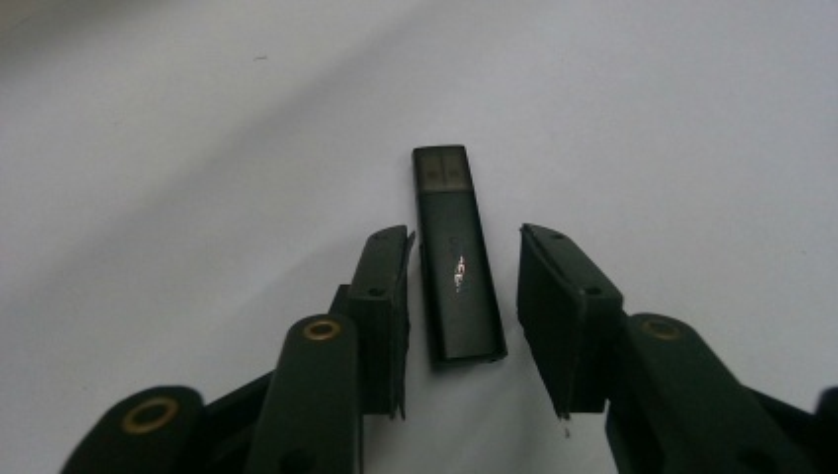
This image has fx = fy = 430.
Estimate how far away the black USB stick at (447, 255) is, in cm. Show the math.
Real span ≈ 1.6 cm
Edges: (422, 259), (484, 250)
Span in the image = √((484 − 422)² + (259 − 250)²) = 63 px
Depth = focal length × real span ÷ span in the image = 430 × 1.6 ÷ 63 = 10.9 cm
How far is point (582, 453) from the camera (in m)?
0.101
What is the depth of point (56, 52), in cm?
13.9
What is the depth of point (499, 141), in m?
0.135
